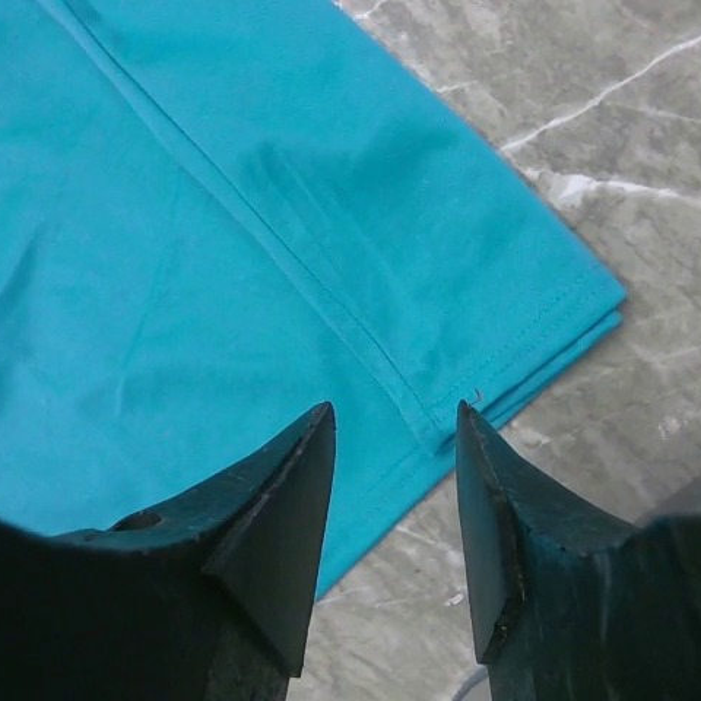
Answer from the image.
1. Approach-axis distance from fingertips to the fabric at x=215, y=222, please. [cm]
approximately 12.6 cm
2. Relative to the gripper, is the fabric on the left?
yes
